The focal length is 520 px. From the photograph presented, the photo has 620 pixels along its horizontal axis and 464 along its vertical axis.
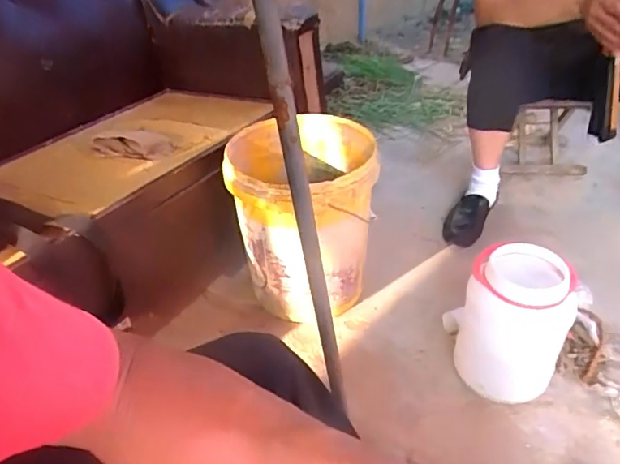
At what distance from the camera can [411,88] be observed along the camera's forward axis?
2.183m

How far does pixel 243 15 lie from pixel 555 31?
74.4 centimetres

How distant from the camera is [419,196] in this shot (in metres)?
1.687

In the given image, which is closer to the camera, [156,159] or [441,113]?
[156,159]

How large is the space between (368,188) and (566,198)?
0.831 metres

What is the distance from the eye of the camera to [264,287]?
1.156 metres

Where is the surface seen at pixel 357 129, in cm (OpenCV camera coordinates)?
(10.2, -22.0, 110.5)

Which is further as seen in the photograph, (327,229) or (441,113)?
(441,113)

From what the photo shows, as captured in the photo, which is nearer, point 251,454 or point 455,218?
point 251,454

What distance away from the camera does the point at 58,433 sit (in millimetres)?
314

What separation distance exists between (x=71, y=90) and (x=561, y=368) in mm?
1355

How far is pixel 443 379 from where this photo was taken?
1037mm

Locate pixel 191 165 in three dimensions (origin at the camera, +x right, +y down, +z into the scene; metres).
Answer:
(-0.259, -0.145, 1.132)

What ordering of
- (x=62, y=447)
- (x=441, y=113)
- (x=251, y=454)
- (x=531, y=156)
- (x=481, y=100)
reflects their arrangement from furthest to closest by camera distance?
(x=441, y=113)
(x=531, y=156)
(x=481, y=100)
(x=62, y=447)
(x=251, y=454)

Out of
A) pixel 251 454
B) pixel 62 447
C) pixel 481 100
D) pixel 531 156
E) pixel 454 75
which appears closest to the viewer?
pixel 251 454

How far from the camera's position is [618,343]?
3.509 ft

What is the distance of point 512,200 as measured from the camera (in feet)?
4.887

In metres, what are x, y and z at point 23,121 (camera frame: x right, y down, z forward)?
(-0.781, -0.302, 1.406)

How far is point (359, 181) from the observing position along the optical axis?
96.6 cm

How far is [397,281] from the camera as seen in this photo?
1245mm

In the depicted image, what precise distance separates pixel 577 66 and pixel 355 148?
61.3cm

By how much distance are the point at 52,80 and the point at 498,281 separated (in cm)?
121.3

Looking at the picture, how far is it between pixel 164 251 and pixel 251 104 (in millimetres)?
499
